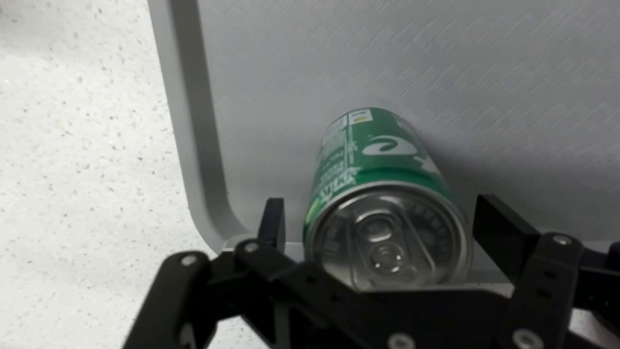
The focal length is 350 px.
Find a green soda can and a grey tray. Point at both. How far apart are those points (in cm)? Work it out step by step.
Green soda can: pixel (382, 162), depth ≈ 11.9 cm
Grey tray: pixel (290, 58), depth ≈ 19.5 cm
Difference in the image plane ≈ 6.9 cm
Depth difference = 19.5 − 11.9 = 7.6 cm
Straight-line distance = √(difference in the image plane² + depth difference²) = √(6.9² + 7.6²) = 10.3 cm
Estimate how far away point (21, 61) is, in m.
0.210
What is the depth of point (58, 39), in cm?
20.3
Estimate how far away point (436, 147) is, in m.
0.207
